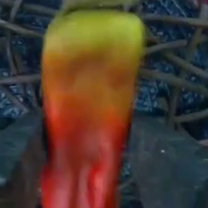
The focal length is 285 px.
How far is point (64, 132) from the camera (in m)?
0.095
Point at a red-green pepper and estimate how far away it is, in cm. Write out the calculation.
Pixel: (89, 100)
Edges: (43, 108), (131, 108)
Apparent span = 131 − 43 = 88 px
Physical span ≈ 2.9 cm
Distance from the camera = focal length × physical span ÷ apparent span = 285 × 2.9 ÷ 88 = 9.4 cm
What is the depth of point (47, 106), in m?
0.096
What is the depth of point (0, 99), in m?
0.150
